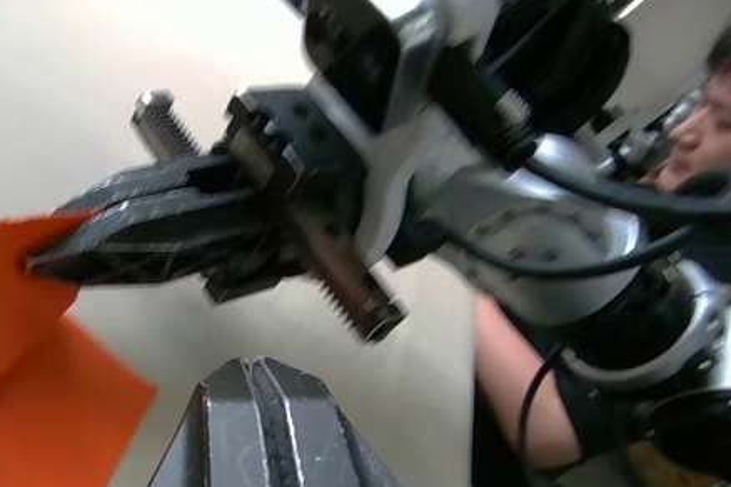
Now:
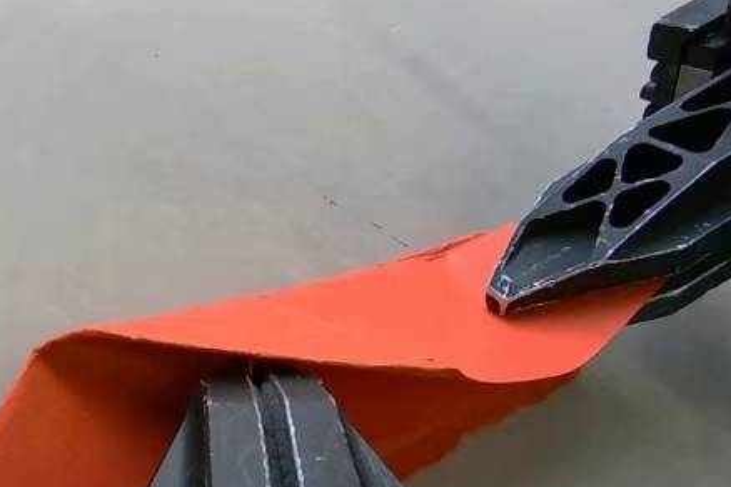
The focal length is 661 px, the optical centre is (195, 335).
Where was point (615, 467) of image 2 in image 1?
out of view
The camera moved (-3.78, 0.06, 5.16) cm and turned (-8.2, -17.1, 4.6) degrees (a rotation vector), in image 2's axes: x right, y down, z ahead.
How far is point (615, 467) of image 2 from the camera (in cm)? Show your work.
Same point in image 1: out of view, so can't triangulate
Estimated depth ~ 12.2 cm
